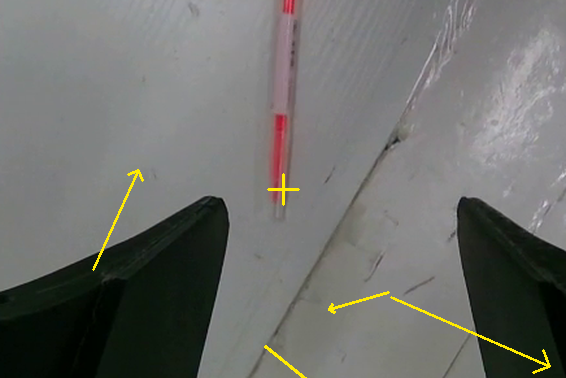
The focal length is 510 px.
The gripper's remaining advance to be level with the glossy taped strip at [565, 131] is 3.6 inches.
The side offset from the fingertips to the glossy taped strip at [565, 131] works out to 4.4 inches to the right.
